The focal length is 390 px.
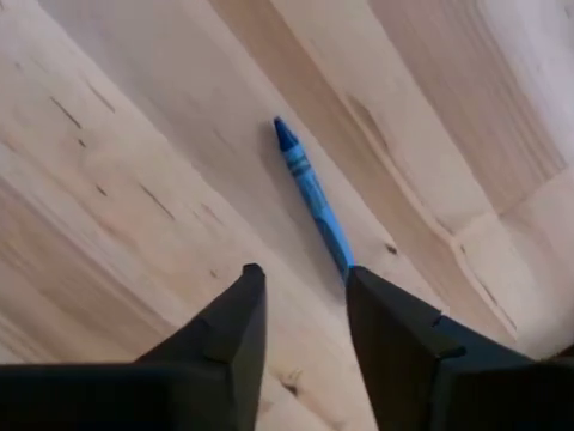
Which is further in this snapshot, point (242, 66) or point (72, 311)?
point (72, 311)

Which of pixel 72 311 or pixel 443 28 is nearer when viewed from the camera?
pixel 443 28

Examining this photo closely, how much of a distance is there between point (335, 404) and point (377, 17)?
0.188 m

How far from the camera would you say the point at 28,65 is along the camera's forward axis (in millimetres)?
130

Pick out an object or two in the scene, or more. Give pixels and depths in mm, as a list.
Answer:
- blue crayon (312, 199): 162 mm

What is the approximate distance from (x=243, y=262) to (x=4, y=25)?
122 mm

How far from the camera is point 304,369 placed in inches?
7.81

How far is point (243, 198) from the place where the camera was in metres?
0.159

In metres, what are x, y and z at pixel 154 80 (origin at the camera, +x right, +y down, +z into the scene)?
(-0.048, -0.049, 0.138)

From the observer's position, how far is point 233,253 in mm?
168

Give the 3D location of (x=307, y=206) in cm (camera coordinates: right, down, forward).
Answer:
(0.9, -0.4, 16.4)

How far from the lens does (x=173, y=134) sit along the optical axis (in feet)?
0.479

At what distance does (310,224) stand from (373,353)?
0.290ft

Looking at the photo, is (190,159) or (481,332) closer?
(190,159)

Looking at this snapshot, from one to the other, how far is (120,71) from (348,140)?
8.9cm

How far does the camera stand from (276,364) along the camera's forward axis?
0.195 metres

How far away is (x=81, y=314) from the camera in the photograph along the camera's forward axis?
0.552 feet

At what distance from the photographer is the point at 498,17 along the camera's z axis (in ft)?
0.485
